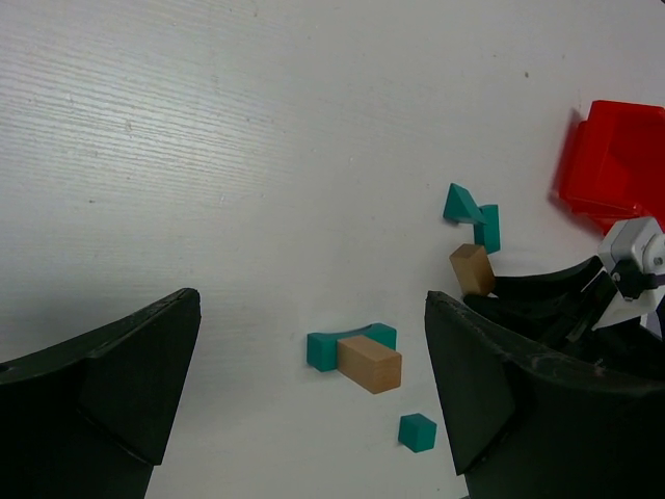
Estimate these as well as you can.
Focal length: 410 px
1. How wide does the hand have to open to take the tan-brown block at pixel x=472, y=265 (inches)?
1.3
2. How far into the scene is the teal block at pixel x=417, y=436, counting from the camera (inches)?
15.1
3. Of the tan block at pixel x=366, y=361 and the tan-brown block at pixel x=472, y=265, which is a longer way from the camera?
tan-brown block
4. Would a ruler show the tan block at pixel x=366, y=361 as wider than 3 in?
No.
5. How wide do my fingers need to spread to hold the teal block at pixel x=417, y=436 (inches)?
1.3
